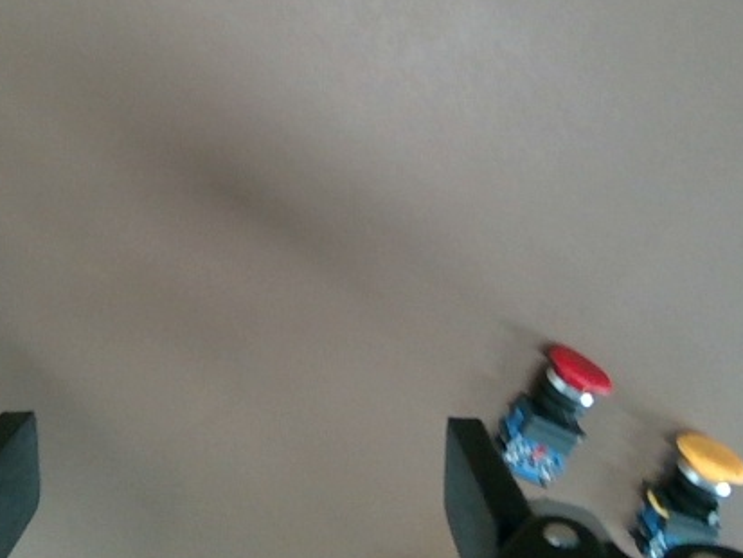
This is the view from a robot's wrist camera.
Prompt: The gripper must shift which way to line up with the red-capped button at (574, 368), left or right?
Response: right

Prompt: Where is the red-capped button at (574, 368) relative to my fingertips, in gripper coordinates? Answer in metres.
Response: right by 0.178, down by 0.078, forward by 0.235

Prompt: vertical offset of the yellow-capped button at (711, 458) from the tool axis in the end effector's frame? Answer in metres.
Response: down by 0.134

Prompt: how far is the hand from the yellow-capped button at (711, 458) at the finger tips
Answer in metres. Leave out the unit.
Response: 0.375

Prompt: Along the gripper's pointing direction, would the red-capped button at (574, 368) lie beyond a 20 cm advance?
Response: yes

